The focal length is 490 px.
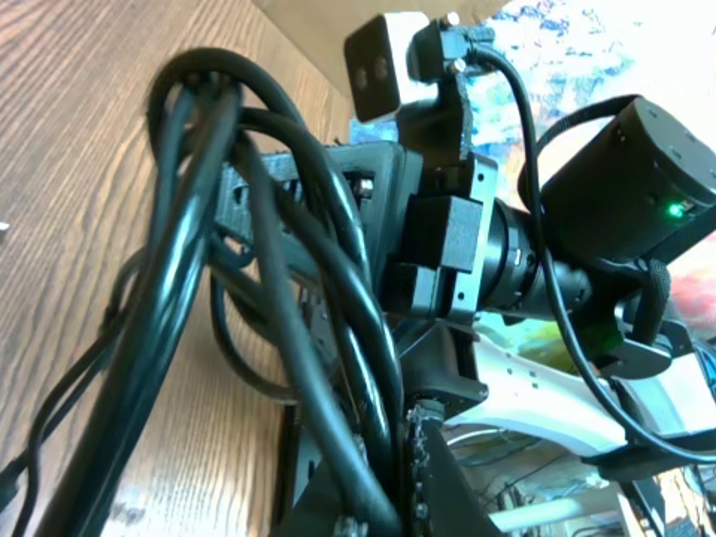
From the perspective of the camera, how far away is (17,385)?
287 millimetres

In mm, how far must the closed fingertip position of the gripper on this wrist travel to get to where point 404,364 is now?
231

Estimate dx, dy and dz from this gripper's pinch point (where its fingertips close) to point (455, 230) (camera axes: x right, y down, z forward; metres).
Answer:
(0.028, -0.048, 0.081)

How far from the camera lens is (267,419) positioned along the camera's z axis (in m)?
0.41

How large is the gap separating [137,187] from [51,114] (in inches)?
2.96

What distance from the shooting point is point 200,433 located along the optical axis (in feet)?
1.17

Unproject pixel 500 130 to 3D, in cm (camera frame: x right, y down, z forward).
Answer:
(25.2, -24.3, 83.5)

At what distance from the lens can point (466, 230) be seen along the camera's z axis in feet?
0.58

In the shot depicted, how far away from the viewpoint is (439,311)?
0.585ft

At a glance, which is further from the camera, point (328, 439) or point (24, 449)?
point (24, 449)

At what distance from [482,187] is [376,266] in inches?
1.97

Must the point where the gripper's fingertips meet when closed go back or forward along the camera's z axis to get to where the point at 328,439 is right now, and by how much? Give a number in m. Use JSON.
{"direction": "back", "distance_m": 0.026}

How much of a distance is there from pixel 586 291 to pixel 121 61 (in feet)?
1.43

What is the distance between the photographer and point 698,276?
1.15m

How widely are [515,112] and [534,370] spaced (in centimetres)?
57.5

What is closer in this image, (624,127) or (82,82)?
(624,127)

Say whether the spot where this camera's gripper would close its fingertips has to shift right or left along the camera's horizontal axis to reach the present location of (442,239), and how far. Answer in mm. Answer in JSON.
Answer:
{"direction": "right", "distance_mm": 23}

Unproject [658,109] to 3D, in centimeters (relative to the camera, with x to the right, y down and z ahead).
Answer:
(13.3, -7.0, 20.2)

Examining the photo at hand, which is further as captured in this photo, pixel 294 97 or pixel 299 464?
pixel 294 97

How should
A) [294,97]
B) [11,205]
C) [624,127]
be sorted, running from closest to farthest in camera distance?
1. [624,127]
2. [11,205]
3. [294,97]

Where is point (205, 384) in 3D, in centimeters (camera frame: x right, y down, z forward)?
(-11.4, 8.7, 37.8)

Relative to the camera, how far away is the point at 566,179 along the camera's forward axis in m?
0.22

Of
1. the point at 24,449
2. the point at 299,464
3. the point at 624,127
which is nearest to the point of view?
the point at 624,127

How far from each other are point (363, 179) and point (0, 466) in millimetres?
245

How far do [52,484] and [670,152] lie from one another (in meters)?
0.35

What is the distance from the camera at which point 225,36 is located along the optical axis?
60.2 cm

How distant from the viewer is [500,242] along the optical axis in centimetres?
21.2
